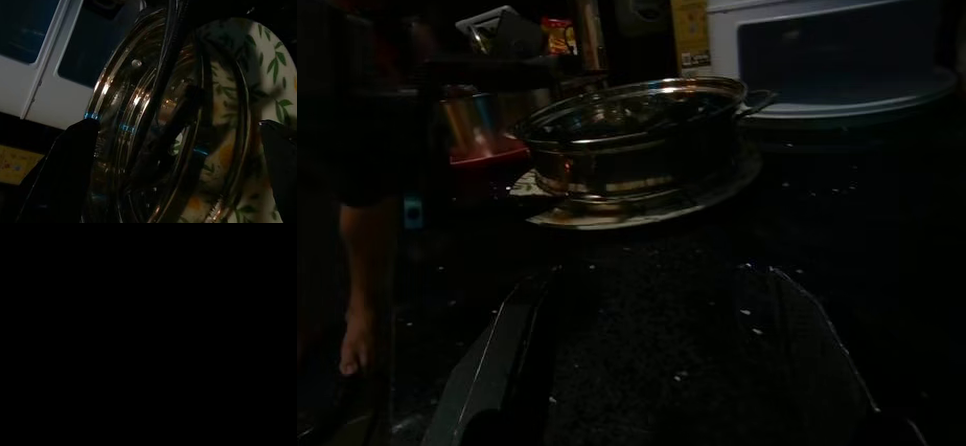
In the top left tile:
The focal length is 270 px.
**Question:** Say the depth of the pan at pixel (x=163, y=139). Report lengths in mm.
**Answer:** Its depth is about 135 mm.

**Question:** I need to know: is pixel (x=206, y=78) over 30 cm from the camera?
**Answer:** No

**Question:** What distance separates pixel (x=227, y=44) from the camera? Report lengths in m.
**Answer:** Its depth is about 0.188 m.

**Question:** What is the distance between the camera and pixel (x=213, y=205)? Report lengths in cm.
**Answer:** It's 13.7 cm away.

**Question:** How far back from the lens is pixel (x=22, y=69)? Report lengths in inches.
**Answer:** Its depth is about 12.3 in.

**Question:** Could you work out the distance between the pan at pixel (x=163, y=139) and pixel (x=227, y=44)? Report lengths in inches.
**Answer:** Around 3.7 in.

